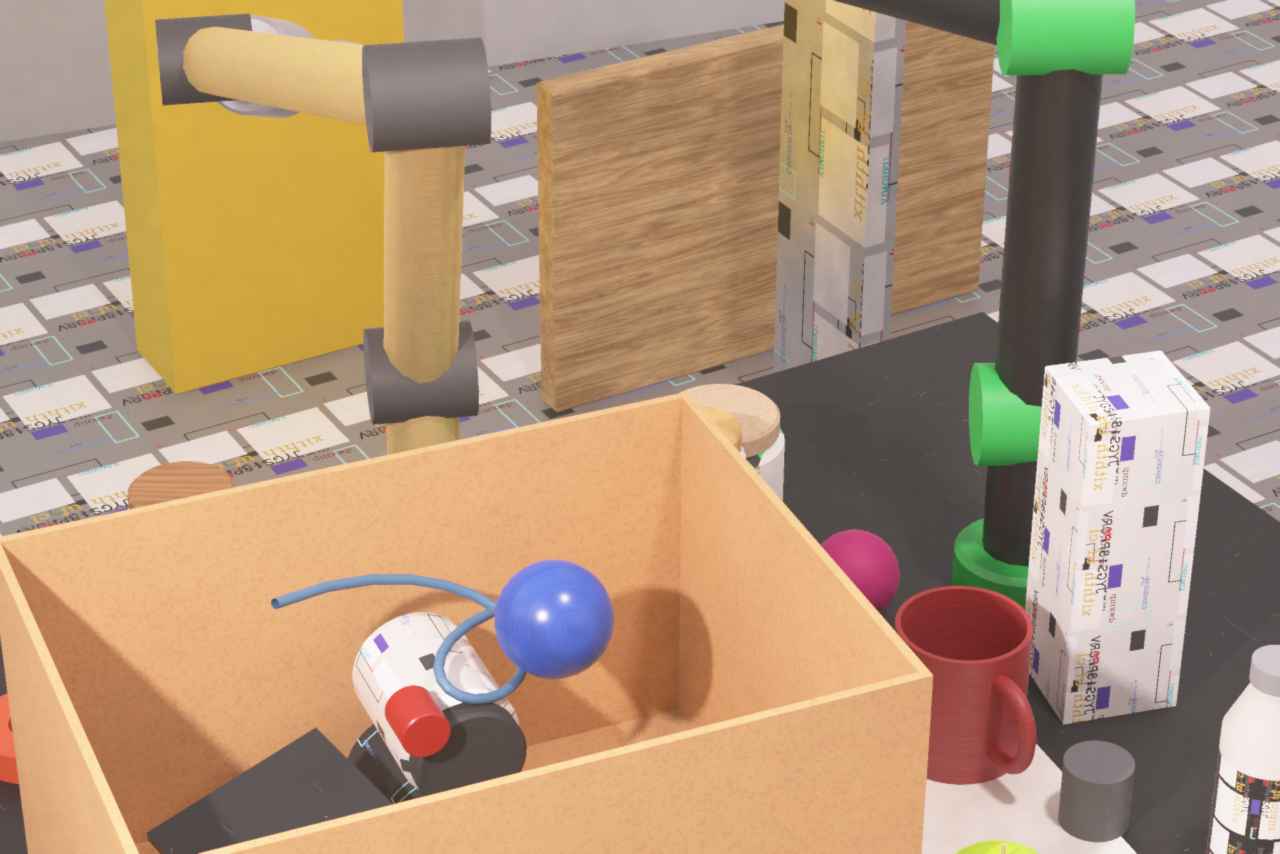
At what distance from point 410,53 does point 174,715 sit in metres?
0.393

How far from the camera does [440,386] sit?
1916mm

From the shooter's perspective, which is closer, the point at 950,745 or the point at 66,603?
the point at 66,603

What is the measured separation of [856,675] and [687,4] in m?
3.220

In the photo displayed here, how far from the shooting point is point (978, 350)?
2220 millimetres

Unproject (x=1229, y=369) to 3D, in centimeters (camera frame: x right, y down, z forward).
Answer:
(74.2, -7.2, 382.4)

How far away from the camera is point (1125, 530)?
176.3cm

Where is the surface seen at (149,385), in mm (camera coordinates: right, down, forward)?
(-610, -52, 3781)

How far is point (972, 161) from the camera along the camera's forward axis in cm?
388.8

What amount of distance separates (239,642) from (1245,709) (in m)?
0.550

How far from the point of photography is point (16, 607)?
5.064ft

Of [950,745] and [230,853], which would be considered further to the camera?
[950,745]

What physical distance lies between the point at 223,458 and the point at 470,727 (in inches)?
81.88

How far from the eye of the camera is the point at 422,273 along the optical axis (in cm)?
182.7

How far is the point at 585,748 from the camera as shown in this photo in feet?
5.899

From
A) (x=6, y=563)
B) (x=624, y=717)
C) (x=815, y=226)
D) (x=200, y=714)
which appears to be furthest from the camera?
(x=815, y=226)

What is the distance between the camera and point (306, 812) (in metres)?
1.574
